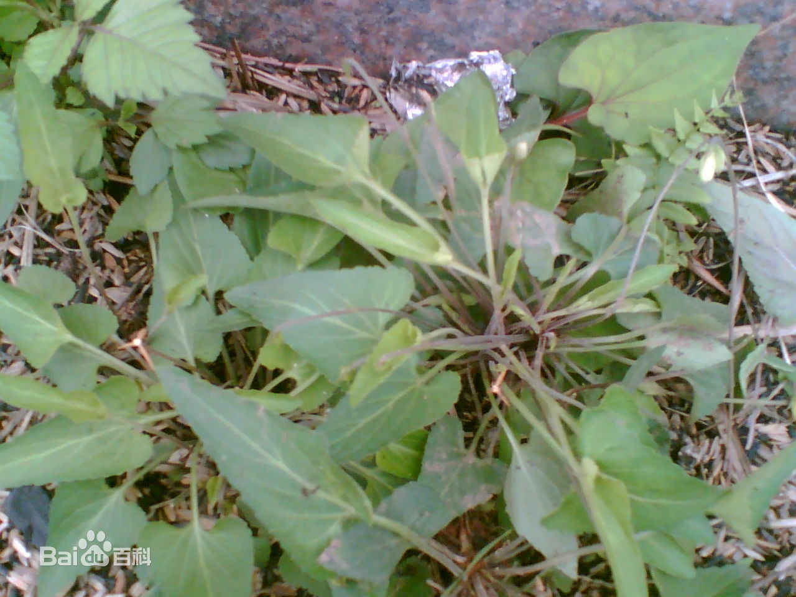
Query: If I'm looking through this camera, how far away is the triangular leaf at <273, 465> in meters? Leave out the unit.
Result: 0.239
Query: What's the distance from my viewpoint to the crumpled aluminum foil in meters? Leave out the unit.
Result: 0.329
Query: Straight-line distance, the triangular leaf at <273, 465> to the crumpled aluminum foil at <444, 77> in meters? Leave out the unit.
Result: 0.174
